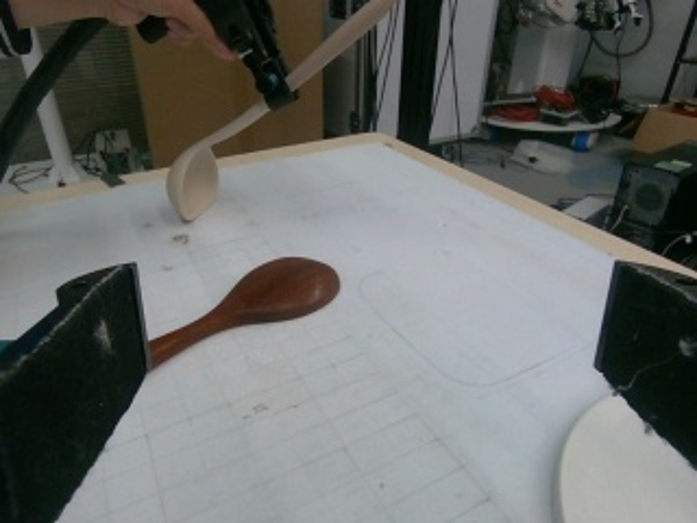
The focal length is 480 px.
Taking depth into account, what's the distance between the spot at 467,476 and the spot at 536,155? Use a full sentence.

As the crow flies, the spot at 467,476 to the spot at 536,155 is 253.5 cm.

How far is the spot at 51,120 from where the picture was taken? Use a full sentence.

The depth of the spot at 51,120 is 204.4 cm.

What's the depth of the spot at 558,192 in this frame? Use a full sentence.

The spot at 558,192 is at a depth of 218.6 cm.

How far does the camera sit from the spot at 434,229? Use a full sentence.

Measured from the camera, the spot at 434,229 is 47.8 cm away.

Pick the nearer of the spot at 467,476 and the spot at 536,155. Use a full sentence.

Of the two, the spot at 467,476 and the spot at 536,155, the one nearest the camera is the spot at 467,476.

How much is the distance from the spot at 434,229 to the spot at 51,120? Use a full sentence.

Between the spot at 434,229 and the spot at 51,120, the distance is 220.2 cm.

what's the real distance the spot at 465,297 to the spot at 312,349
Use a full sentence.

Measured in 3D, the distance from the spot at 465,297 to the spot at 312,349 is 13.2 cm.

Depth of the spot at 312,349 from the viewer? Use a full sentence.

The spot at 312,349 appears at a camera distance of 32.2 cm.

